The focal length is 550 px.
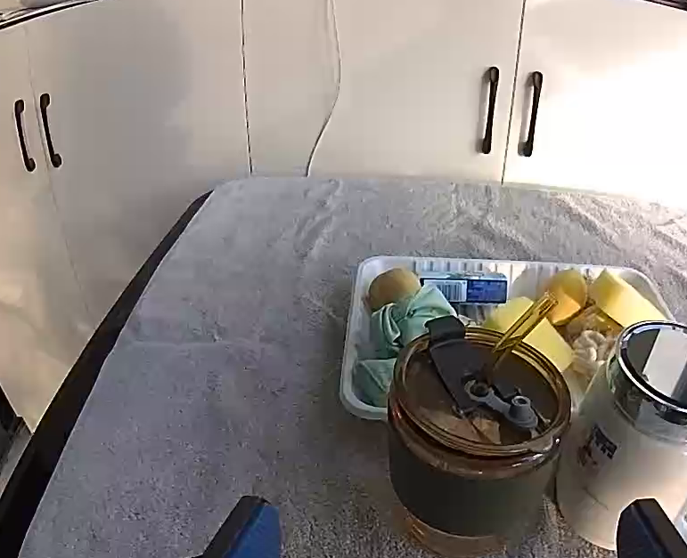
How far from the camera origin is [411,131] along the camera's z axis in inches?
30.42

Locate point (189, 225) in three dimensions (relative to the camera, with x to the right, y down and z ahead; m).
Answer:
(-0.187, -0.068, 0.646)

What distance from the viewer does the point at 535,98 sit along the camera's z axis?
0.712m

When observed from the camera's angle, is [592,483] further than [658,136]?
No

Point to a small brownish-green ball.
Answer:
[393,285]

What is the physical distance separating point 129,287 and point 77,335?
634 millimetres

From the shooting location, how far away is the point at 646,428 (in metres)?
0.225

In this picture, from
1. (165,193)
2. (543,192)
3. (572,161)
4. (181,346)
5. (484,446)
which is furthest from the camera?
(165,193)

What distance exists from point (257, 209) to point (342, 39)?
0.875ft

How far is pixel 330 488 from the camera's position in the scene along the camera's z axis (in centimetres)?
32.6

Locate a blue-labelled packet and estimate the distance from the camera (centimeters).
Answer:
(469,287), 43.7 centimeters

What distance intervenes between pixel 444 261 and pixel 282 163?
1.351 feet

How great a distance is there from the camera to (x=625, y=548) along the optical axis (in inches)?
3.67

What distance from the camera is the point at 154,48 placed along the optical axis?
739 mm

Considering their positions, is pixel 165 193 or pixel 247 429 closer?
pixel 247 429

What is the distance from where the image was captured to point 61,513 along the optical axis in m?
0.314

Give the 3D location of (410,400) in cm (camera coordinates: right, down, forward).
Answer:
(3.0, 5.5, 24.3)

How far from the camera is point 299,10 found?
0.694 m

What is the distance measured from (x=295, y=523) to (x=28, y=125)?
2.756 feet
